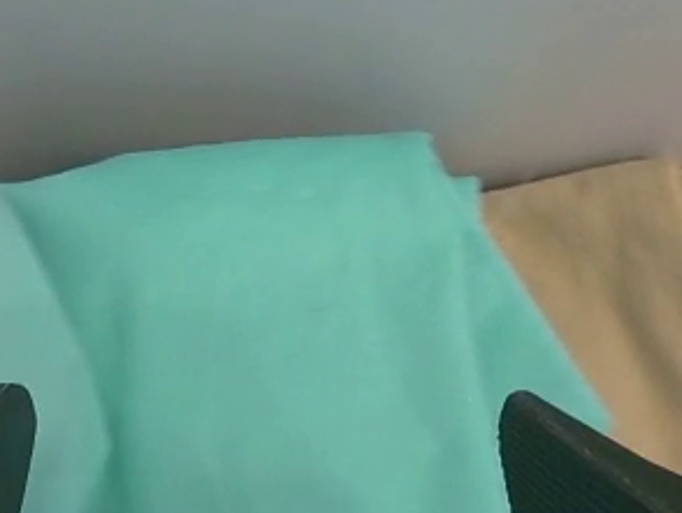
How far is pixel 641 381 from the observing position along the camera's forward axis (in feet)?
0.97

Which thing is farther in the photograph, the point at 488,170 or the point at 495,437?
the point at 488,170

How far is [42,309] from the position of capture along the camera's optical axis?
228mm

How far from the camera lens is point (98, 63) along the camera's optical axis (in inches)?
11.65

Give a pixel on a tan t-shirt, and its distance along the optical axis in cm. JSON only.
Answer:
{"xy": [657, 316], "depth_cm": 30.5}

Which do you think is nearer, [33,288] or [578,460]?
[578,460]

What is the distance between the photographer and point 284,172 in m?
0.26

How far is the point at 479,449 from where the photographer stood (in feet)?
0.78

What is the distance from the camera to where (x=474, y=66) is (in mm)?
293

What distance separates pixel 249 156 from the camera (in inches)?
10.42

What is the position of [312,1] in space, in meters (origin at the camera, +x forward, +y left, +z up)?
(0.269, 0.009, 0.074)

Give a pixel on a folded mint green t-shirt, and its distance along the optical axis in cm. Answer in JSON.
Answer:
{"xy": [242, 337], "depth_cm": 24.0}

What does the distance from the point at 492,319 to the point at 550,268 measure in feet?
0.18

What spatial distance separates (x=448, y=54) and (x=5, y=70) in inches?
5.72

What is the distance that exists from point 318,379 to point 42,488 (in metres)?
0.07

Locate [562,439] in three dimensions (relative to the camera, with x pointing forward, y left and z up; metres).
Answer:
(0.119, -0.029, -0.024)

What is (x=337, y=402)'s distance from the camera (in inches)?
9.38

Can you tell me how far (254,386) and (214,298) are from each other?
2.6 centimetres
